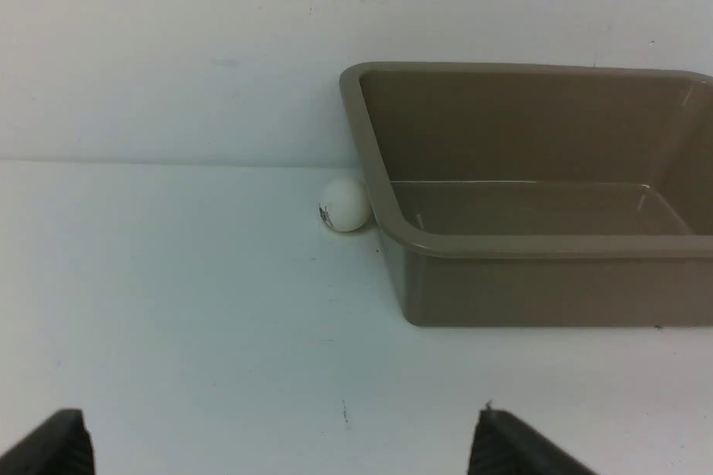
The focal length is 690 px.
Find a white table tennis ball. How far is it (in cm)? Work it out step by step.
Location: (346, 210)
Edges: (336, 178), (350, 230)
Apparent size = √((350 - 336)² + (230 - 178)²) = 54 px
Actual size ≈ 4.0 cm
Distance from the camera = focal length · actual size / apparent size = 690 · 4.0 / 54 = 51.1 cm
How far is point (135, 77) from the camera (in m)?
0.533
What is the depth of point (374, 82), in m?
0.526
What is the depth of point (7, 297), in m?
0.453
